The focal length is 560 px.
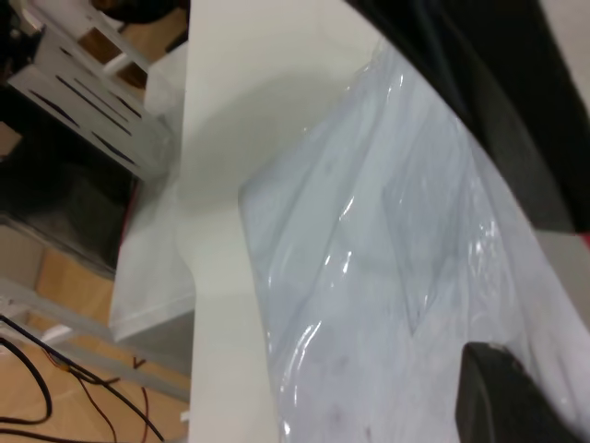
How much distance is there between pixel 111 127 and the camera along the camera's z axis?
3.389 feet

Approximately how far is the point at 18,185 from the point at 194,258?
28.22 inches

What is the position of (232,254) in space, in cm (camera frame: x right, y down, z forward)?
(-4.0, 2.0, 39.0)

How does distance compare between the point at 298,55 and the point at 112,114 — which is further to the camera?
the point at 112,114

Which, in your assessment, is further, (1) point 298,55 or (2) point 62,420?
(2) point 62,420

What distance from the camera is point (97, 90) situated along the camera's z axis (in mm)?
1004

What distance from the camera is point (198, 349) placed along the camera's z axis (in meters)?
0.366

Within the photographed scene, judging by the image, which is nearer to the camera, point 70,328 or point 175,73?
point 70,328

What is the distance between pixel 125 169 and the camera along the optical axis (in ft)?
3.830

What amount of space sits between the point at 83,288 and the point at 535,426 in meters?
2.190

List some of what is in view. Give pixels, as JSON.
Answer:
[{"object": "bag", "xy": [387, 305]}]

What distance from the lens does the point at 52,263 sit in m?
2.353

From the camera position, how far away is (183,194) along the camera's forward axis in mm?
468

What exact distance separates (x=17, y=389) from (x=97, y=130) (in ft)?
4.433

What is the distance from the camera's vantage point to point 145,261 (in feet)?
3.382

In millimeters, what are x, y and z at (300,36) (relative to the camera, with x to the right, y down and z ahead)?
(8, -158, 470)

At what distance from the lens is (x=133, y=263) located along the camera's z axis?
1.053 meters

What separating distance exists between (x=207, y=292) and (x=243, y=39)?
0.856 feet
